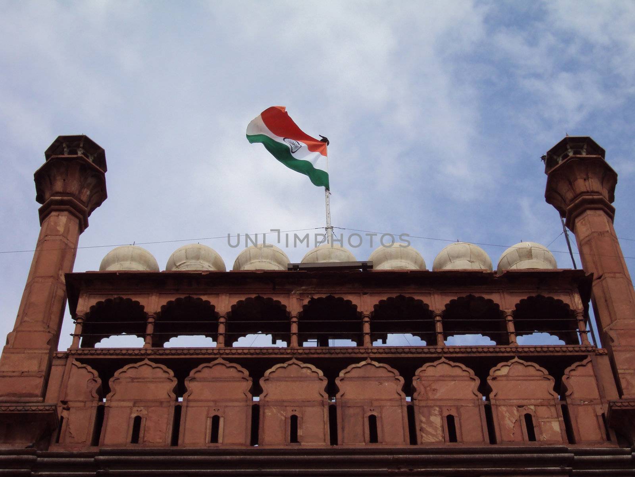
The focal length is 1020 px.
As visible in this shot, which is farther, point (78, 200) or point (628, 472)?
point (78, 200)

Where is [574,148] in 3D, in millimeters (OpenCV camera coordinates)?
(5168, -1797, 20391)

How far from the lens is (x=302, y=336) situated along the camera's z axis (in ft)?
62.3

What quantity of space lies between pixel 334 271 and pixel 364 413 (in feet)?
9.59

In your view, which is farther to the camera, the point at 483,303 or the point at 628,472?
the point at 483,303

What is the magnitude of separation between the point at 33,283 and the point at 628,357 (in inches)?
407

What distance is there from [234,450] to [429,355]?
3729 mm

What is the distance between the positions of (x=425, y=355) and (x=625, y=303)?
3.71 meters

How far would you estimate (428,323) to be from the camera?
19.0 metres

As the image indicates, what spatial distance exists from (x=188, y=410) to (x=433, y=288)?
16.0ft

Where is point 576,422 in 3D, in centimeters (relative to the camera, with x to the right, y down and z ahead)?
(412, 292, 1617)

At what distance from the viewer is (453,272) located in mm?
17984

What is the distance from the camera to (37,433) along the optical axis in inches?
621

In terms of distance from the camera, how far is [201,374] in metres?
16.8

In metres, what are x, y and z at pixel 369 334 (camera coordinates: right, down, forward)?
(0.90, 1.65, 17.55)

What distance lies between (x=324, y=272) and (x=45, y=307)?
16.1ft

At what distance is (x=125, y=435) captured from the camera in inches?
629

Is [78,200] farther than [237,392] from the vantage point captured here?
Yes

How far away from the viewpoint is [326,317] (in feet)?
62.2

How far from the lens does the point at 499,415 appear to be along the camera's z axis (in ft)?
53.3

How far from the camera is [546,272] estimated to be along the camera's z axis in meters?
18.0
